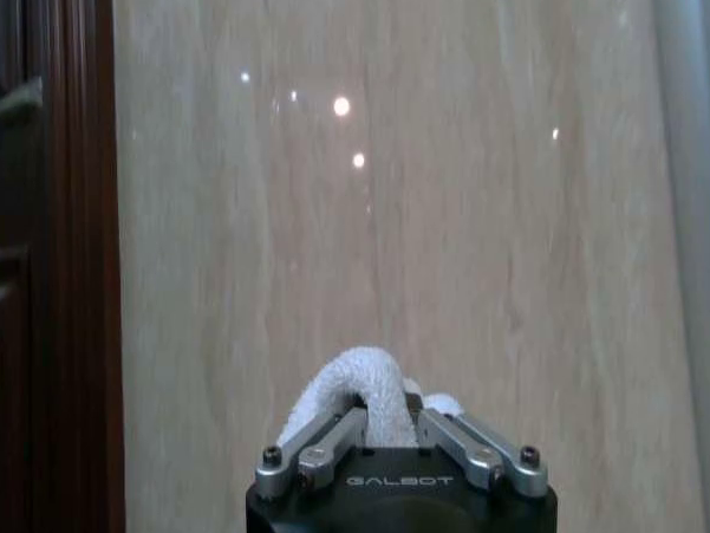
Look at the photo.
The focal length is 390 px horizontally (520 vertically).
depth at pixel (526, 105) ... 33.7 centimeters
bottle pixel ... can't see any bottle
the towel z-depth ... 16.9 centimeters
